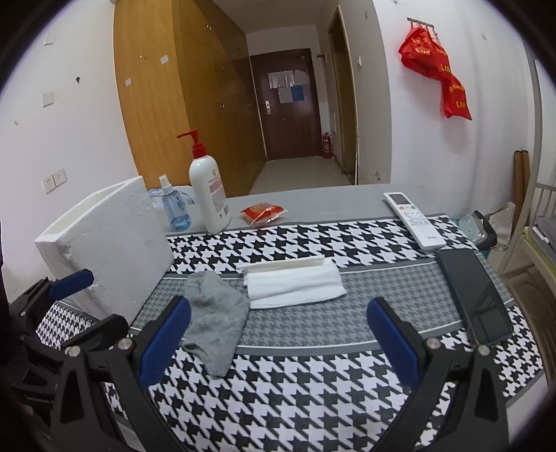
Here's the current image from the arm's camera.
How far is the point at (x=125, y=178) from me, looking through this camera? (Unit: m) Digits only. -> 1.283
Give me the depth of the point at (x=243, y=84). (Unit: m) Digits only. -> 2.408
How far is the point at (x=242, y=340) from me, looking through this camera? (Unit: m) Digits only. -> 0.210
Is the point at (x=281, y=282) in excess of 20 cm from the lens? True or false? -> True.
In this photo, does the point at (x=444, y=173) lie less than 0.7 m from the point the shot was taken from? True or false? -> False.
